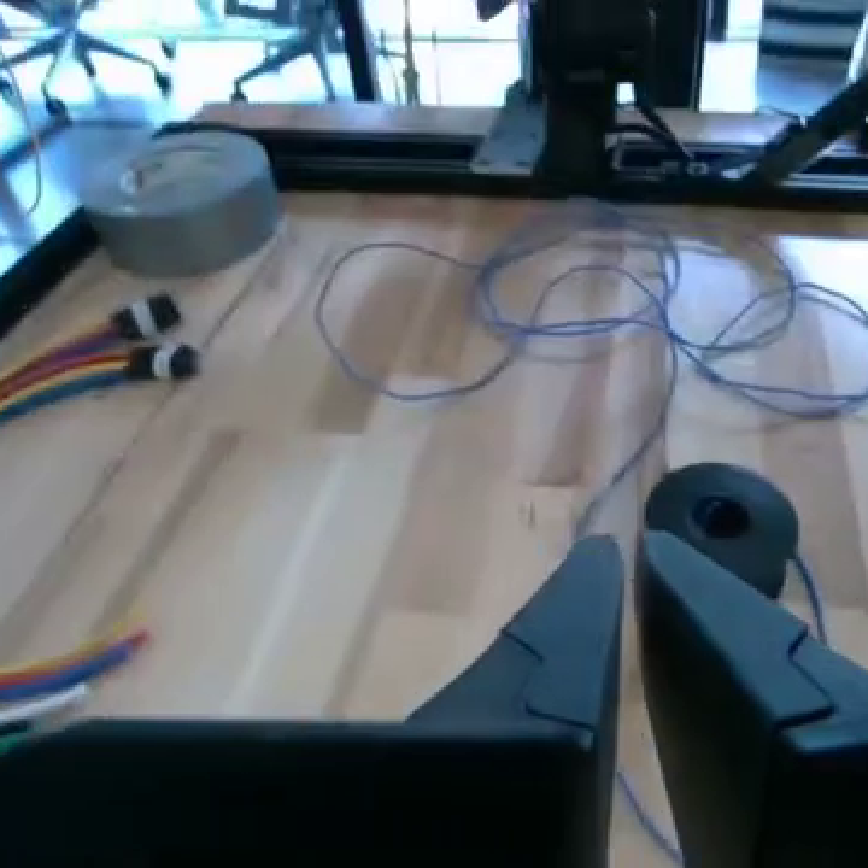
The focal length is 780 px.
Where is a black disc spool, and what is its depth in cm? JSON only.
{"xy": [712, 505], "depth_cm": 36.2}
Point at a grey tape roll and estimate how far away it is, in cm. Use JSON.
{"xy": [182, 206], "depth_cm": 54.5}
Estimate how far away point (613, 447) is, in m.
0.43
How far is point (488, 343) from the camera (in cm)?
50.0
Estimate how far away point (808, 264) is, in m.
0.55
